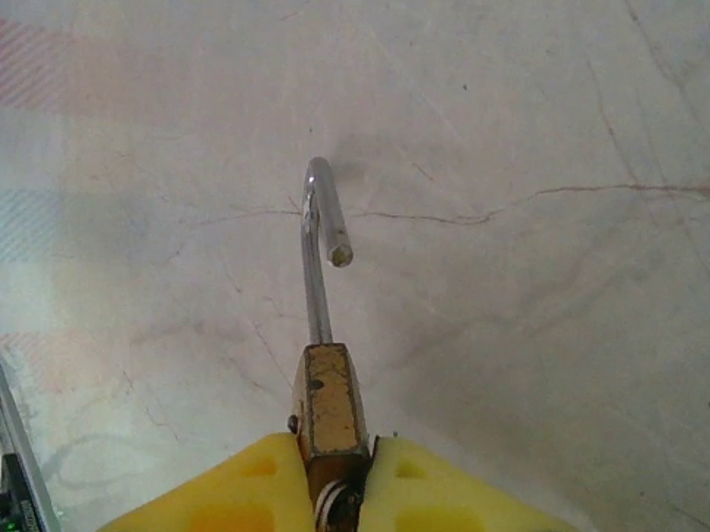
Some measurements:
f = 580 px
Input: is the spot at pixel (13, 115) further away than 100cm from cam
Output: No
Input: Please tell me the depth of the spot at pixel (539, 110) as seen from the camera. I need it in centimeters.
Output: Roughly 9.8cm
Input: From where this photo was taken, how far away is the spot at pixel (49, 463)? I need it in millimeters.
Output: Roughly 382mm
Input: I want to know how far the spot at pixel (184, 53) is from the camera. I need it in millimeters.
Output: Roughly 207mm
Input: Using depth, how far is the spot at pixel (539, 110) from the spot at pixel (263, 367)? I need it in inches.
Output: Roughly 4.2in
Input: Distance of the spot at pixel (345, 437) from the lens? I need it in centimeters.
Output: Roughly 8.4cm
